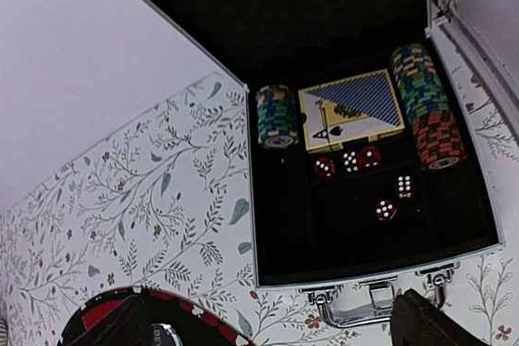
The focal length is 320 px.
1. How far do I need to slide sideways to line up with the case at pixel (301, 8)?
2.8 cm to the right
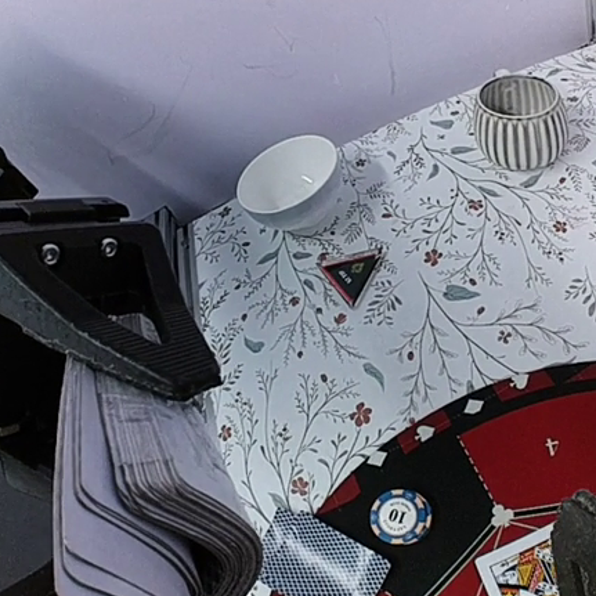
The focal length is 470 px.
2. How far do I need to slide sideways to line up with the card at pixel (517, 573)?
11.0 cm to the right
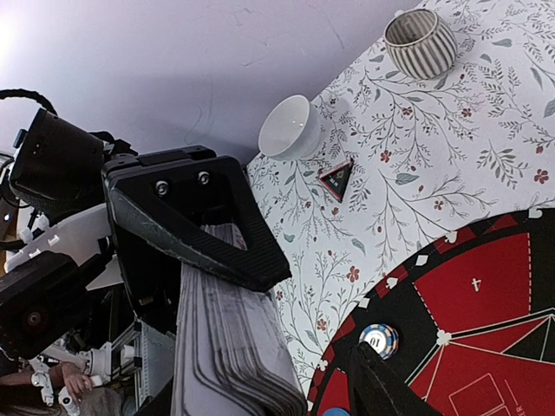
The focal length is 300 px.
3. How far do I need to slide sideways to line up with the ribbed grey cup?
17.8 cm to the right
